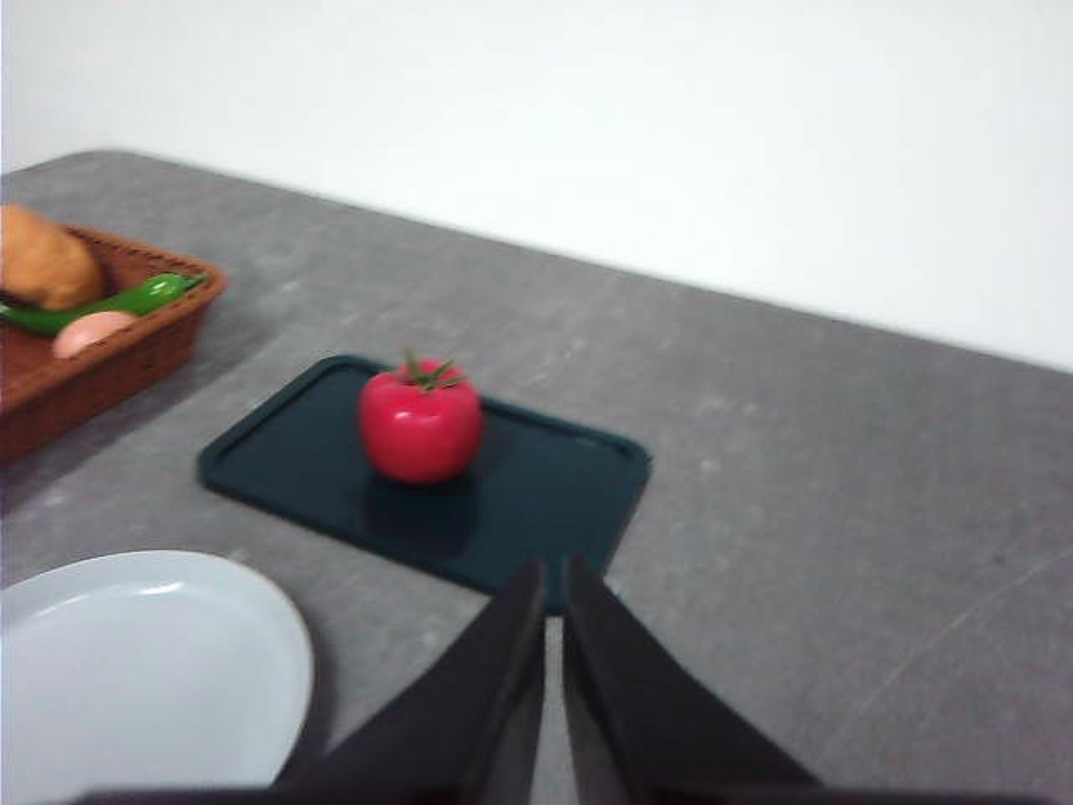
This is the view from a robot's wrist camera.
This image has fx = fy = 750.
> is the tomato @ (421, 421) thinner than 6 cm across
(yes/no)
No
> Depth-wise, which is further back, the tray @ (537, 487) or the plate @ (136, 673)? Reply in plain English.
Of the two, the tray @ (537, 487) and the plate @ (136, 673), the farther is the tray.
> Give the 3D distance separating the tray @ (537, 487) and the plate @ (136, 673). Reply in plain English.
As the crow flies, the tray @ (537, 487) to the plate @ (136, 673) is 24.2 cm.
